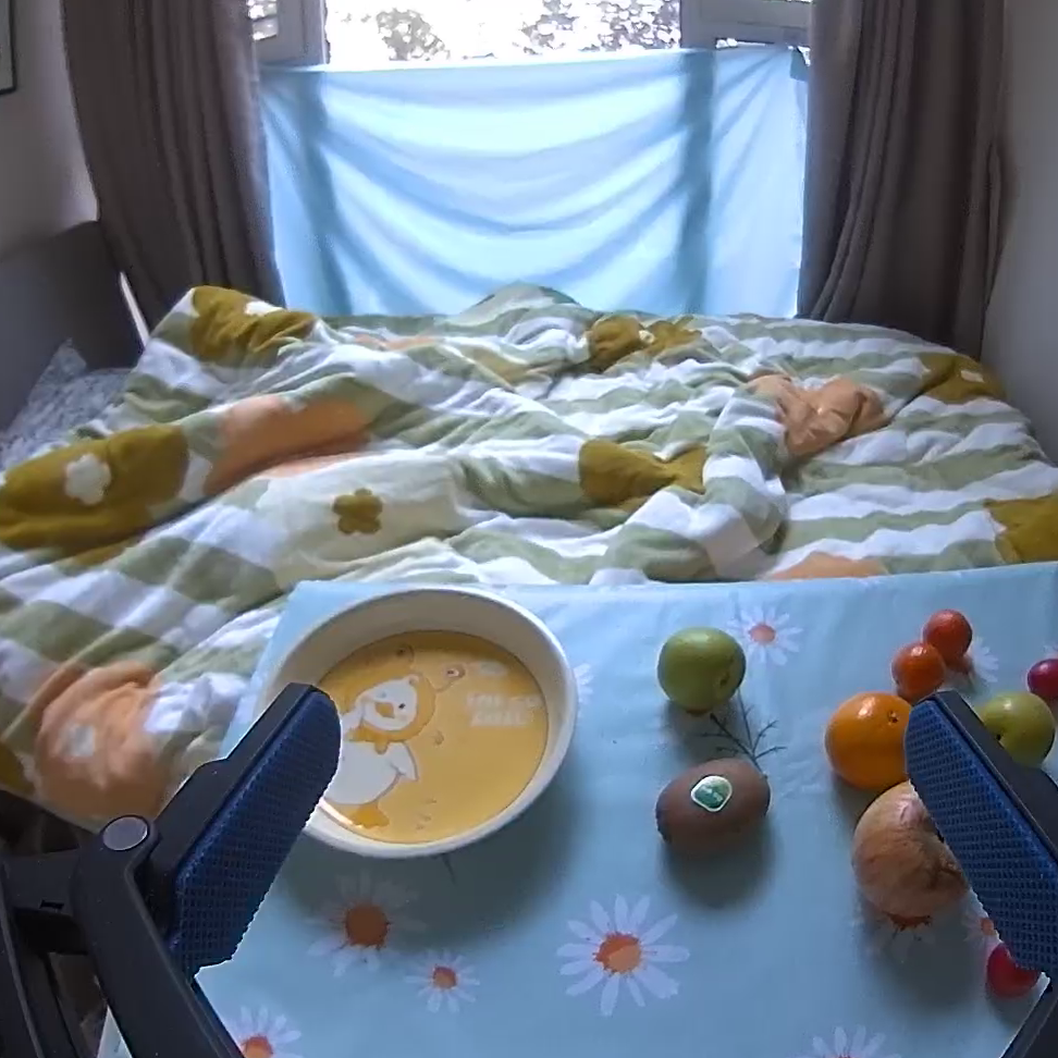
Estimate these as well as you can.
> Report the depth value at the green sticker.
314 mm
> Report the depth value at the light blue daisy-print cloth.
242 mm
> Report the depth value at the green apple.
382 mm
> Width of the green apple please.
54 mm
